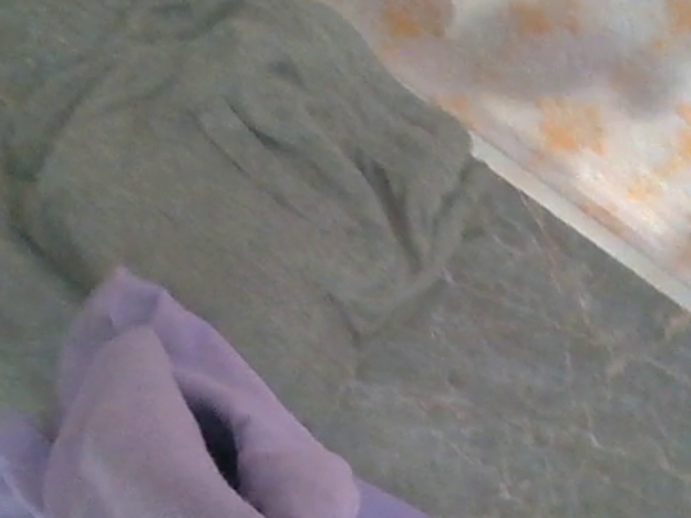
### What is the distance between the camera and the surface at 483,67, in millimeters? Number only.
540

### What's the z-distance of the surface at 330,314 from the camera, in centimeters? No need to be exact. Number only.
40

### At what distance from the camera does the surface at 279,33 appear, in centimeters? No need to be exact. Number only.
45

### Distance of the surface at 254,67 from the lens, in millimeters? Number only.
436

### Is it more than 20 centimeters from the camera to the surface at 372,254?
yep

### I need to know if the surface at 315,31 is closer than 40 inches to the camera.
yep

